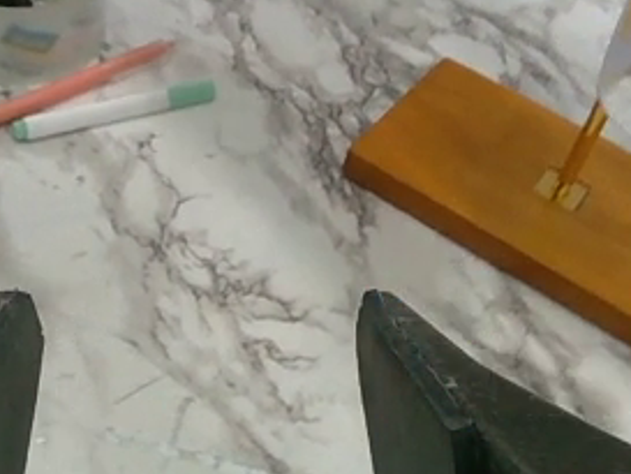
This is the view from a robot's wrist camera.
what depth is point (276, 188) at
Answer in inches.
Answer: about 20.0 inches
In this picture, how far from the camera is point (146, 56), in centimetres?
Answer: about 55.4 centimetres
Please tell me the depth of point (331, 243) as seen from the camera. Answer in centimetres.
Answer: about 48.8 centimetres
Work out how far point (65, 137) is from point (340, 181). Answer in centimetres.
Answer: about 15.9 centimetres
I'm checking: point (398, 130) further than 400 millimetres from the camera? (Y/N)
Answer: Y
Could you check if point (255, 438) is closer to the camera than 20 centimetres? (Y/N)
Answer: N
